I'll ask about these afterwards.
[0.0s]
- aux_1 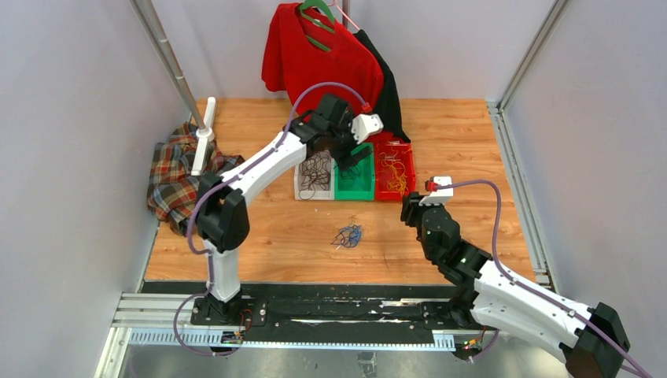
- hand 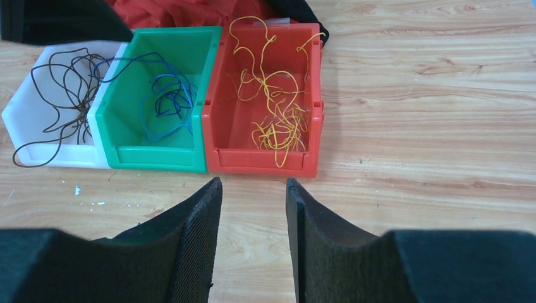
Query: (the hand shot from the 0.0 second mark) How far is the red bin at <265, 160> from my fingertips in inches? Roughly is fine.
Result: 6 inches, roughly.
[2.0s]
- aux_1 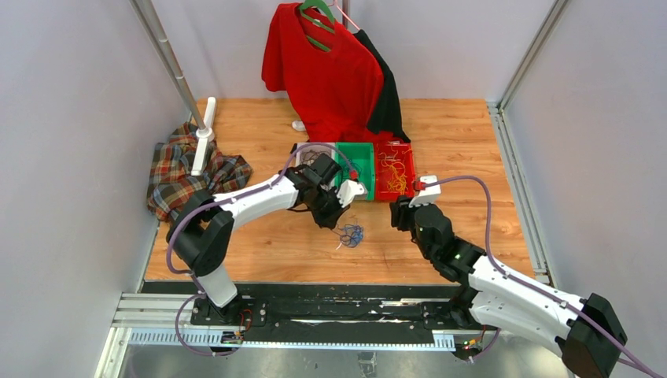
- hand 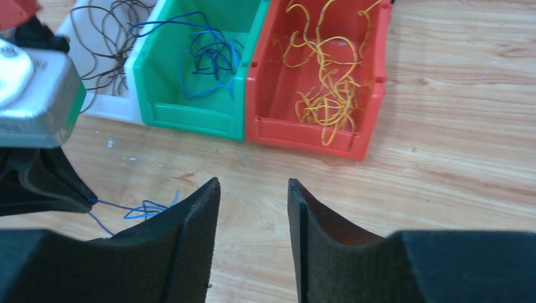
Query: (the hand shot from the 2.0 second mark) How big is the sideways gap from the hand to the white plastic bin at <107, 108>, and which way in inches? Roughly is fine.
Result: Looks like 7 inches left.
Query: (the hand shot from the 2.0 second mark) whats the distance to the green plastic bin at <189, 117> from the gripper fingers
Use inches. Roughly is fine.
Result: 7 inches, roughly.
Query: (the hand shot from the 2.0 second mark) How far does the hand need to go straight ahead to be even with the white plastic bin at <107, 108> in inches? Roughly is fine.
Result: Approximately 6 inches.
